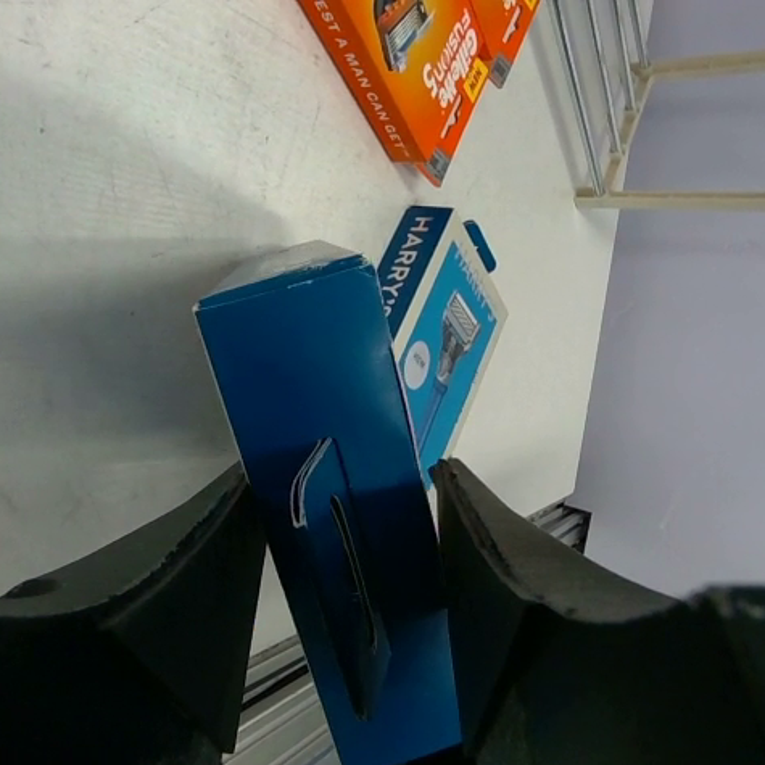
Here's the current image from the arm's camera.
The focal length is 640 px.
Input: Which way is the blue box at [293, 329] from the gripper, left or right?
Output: left
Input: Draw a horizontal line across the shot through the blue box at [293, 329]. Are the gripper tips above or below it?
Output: below
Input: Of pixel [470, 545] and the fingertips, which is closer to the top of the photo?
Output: the fingertips
